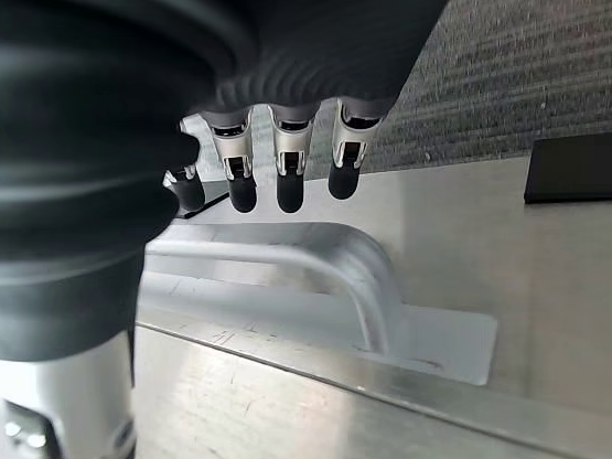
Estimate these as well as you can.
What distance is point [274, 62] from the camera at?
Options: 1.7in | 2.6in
2.6in
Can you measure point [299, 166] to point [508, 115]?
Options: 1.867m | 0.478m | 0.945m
0.478m
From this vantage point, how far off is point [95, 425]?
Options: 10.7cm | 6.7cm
6.7cm
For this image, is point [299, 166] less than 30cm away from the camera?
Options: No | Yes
Yes
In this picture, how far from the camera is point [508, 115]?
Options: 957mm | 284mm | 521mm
521mm
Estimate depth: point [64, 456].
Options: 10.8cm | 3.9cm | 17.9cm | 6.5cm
6.5cm
